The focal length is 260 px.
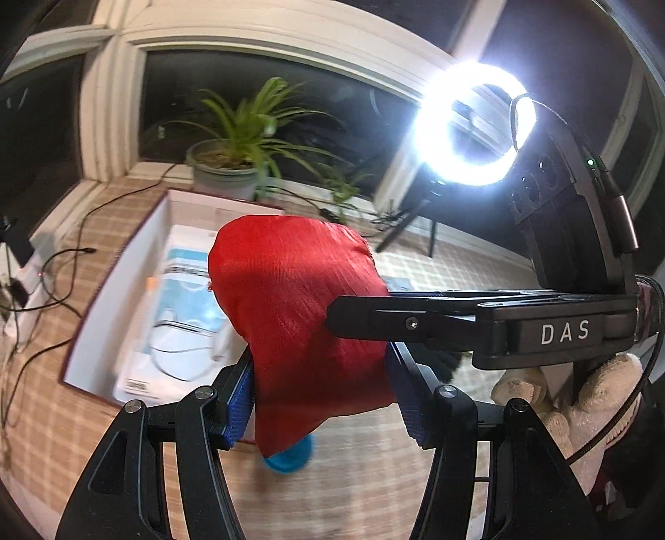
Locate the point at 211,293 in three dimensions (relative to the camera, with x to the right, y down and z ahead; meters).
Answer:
(-0.129, 0.018, 0.263)

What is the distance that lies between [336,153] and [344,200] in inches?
4.93

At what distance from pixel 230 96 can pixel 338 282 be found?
0.521m

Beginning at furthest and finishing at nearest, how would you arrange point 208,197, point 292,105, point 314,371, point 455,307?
1. point 292,105
2. point 208,197
3. point 314,371
4. point 455,307

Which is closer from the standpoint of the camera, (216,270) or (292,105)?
(216,270)

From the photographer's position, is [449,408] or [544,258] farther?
[544,258]

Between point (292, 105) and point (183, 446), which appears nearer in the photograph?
point (183, 446)

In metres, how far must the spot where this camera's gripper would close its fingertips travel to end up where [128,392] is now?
0.192

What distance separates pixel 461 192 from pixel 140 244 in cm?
77.2

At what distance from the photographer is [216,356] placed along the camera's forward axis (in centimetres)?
22.2

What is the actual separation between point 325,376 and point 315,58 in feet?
1.688

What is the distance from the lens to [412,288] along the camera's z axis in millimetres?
492

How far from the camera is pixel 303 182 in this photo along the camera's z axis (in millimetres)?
597

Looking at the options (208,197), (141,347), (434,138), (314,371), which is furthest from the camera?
(434,138)

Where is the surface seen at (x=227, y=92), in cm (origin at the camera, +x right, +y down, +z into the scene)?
(-20.8, -38.4, 39.8)

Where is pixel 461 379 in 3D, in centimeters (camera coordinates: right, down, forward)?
(23.2, 17.9, 37.3)

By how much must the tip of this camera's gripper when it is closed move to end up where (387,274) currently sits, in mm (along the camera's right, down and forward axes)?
(119, -39, 369)

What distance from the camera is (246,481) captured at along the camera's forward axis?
19.2 centimetres

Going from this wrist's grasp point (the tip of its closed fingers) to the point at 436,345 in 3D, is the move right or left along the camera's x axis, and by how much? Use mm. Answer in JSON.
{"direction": "right", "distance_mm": 39}

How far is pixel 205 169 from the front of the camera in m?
0.349

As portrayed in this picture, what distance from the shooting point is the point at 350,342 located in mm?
108

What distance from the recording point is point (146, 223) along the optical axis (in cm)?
26.1

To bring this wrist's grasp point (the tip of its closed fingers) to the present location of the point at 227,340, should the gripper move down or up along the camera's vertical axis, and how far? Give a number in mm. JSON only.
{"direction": "down", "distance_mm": 29}

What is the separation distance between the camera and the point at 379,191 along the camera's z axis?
0.624 meters

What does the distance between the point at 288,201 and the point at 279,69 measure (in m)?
0.305

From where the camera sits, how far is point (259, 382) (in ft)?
0.307

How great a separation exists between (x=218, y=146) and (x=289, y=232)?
17.46 inches
